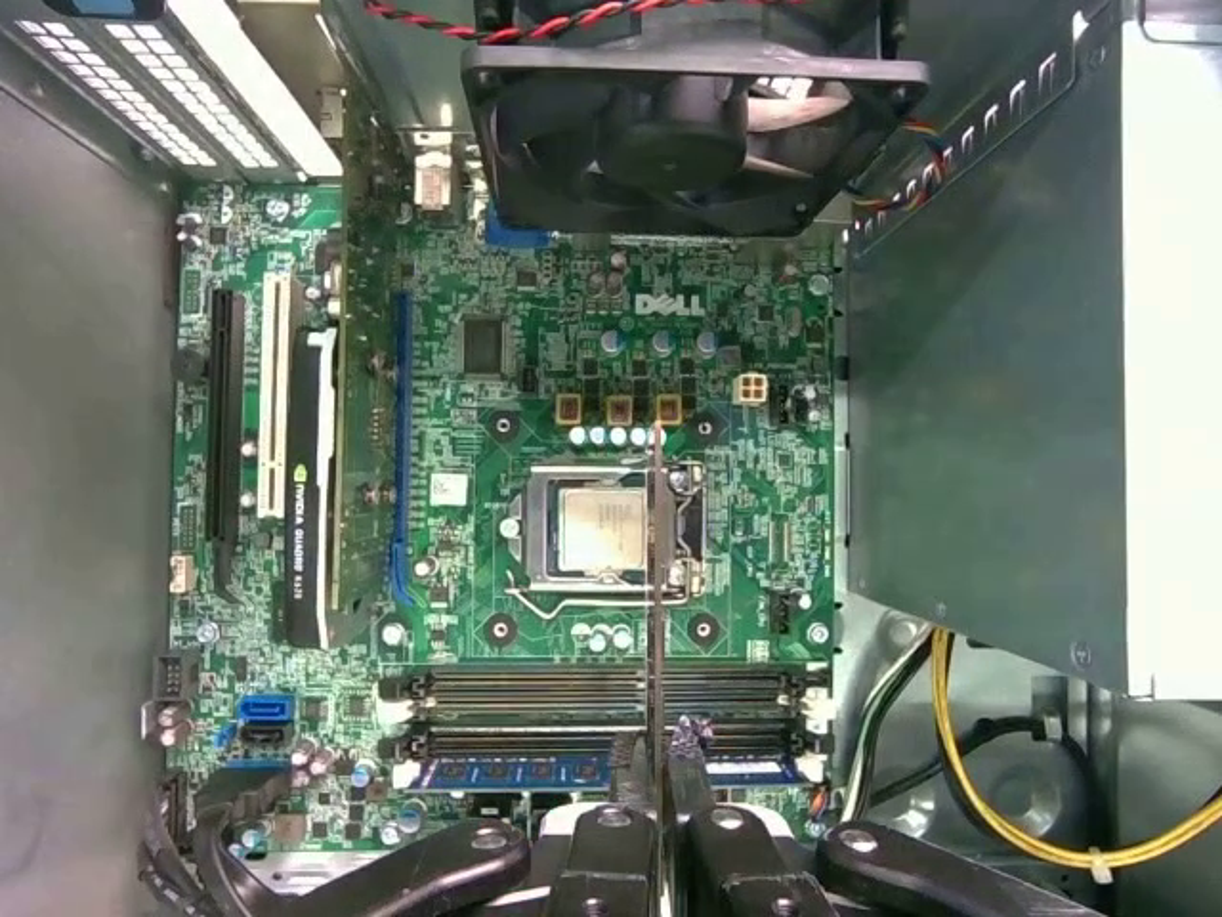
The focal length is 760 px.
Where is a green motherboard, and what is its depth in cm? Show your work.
Position in the image: (478, 344)
Opposite edges: (175, 484), (832, 487)
Size in the image = √((832 − 175)² + (487 − 484)²) = 657 px
Physical size ≈ 24.2 cm
Depth = focal length × physical size / size in the image = 760 × 24.2 / 657 = 28.0 cm
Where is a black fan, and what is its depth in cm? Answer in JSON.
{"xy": [686, 96], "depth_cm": 16.8}
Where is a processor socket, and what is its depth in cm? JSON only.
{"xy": [585, 526], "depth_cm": 27.5}
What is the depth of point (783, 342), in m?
0.287
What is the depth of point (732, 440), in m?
0.285
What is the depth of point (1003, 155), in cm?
18.9
